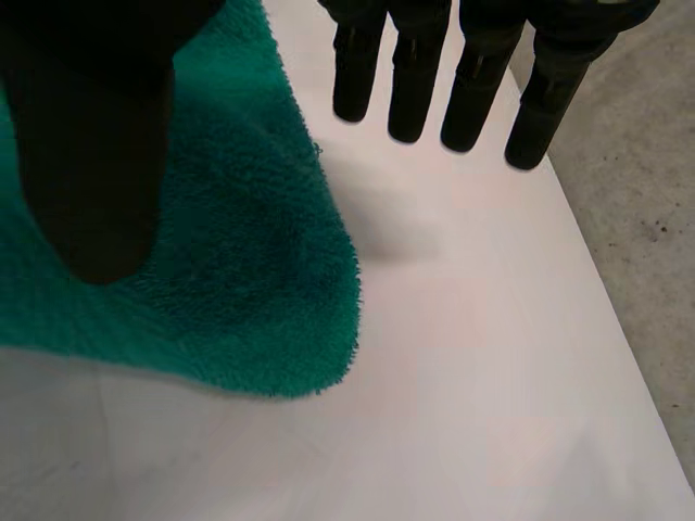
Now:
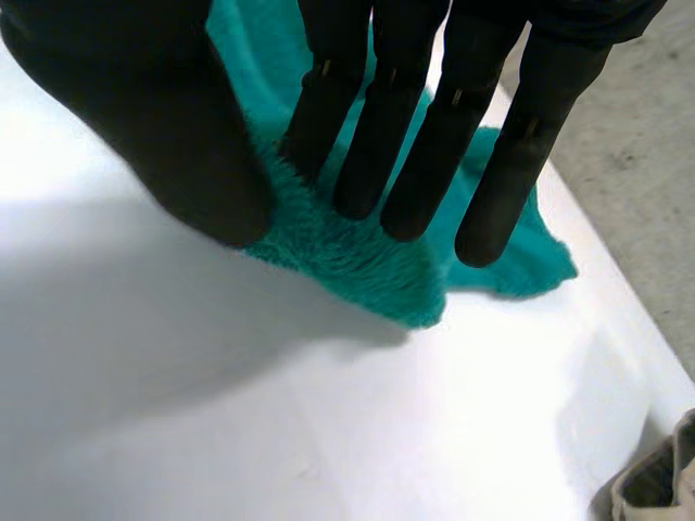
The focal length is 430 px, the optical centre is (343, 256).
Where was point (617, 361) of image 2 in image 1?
[600, 470]
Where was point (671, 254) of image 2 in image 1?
[691, 344]
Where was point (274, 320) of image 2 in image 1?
[122, 433]
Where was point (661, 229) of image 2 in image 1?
[685, 314]
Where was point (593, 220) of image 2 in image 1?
[610, 289]
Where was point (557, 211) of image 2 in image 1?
[569, 276]
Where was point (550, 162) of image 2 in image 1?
[573, 216]
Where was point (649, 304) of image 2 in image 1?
[657, 393]
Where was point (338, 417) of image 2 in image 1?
out of view
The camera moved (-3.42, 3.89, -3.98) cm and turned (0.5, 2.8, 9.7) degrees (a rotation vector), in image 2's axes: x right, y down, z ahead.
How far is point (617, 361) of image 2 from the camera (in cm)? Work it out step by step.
Same point in image 1: (600, 470)
Lens distortion: small
Without the rotation = (600, 470) rotated by (-0.5, -2.8, -9.7) degrees = (605, 425)
Disparity in y = 425 - 361 = 64 px
Pixels from centre = 425 - 256 = 169 px
Depth = (focal length * move down - pixels from centre * move ahead) / disparity = (430 * 3.89 - 169 * (-3.98)) / 64 = (1672.7 - (-672.62)) / 64 = 2345.32 / 64 = 36.6 cm
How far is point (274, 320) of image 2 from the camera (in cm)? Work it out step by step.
Same point in image 1: (122, 433)
Lens distortion: small
Without the rotation = (122, 433) rotated by (-0.5, -2.8, -9.7) degrees = (129, 480)
Disparity in y = 480 - 320 = 160 px
Pixels from centre = 480 - 256 = 224 px
Depth = (focal length * move down - pixels from centre * move ahead) / disparity = (430 * 3.89 - 224 * (-3.98)) / 160 = (1672.7 - (-891.52)) / 160 = 2564.22 / 160 = 16.0 cm
